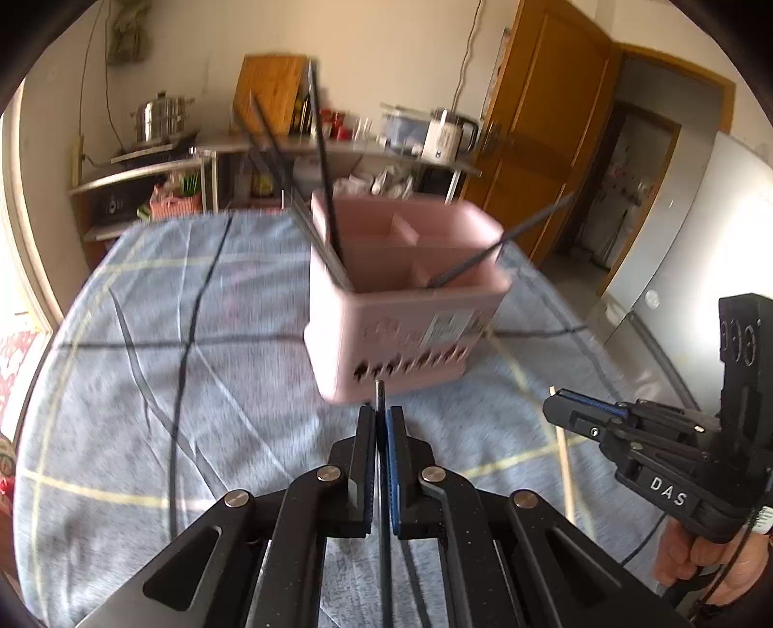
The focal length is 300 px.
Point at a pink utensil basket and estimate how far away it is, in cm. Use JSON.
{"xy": [398, 332], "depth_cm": 20.7}
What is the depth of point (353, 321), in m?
0.184
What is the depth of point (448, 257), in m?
0.230
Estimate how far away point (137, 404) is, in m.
0.186
